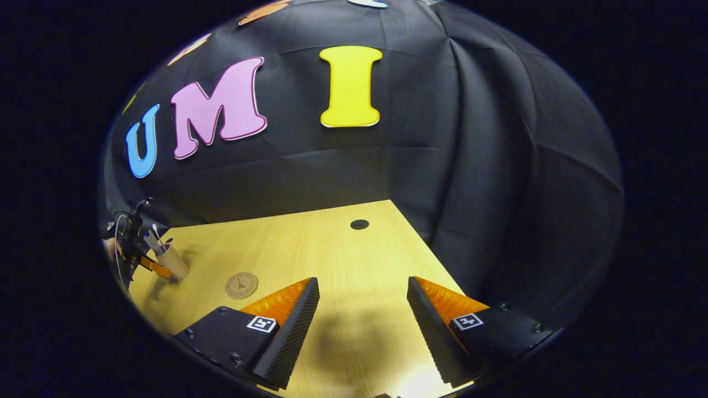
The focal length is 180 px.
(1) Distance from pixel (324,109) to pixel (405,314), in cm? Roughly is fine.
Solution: about 55 centimeters
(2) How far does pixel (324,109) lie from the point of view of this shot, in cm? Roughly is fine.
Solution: about 42 centimeters
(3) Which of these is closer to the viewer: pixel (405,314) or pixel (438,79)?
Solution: pixel (405,314)
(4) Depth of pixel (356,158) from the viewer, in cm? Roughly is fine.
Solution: about 51 centimeters
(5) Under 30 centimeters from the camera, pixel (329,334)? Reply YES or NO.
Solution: YES
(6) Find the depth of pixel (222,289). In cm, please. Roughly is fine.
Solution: about 26 centimeters
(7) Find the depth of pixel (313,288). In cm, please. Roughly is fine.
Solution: about 13 centimeters
